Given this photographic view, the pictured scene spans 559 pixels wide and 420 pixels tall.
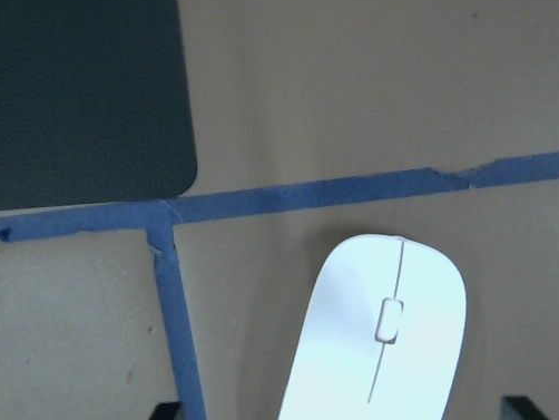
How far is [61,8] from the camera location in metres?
0.179

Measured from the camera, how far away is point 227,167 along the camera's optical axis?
0.189 meters

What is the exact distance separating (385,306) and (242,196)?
0.065 meters

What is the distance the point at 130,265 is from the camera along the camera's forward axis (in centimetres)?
19.8

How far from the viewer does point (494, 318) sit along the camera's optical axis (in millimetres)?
197

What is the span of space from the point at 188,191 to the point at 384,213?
0.239ft

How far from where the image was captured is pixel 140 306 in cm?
20.2

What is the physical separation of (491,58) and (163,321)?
0.155 m

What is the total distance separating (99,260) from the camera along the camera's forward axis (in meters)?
0.198

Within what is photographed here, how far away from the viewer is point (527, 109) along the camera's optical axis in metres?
0.180

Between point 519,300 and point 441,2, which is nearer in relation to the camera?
point 441,2

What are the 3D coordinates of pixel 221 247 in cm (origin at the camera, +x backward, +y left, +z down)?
(-19.5, 2.2, 1.4)

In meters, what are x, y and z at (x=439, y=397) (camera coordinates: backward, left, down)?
(-0.184, -0.058, 0.068)

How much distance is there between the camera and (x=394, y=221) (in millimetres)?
190

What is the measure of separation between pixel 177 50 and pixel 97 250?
7.9cm

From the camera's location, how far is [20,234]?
197 millimetres

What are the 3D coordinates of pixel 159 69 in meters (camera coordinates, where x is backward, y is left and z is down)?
(-0.182, 0.041, -0.049)

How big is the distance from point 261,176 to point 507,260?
3.87 inches

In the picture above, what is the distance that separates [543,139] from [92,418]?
207mm
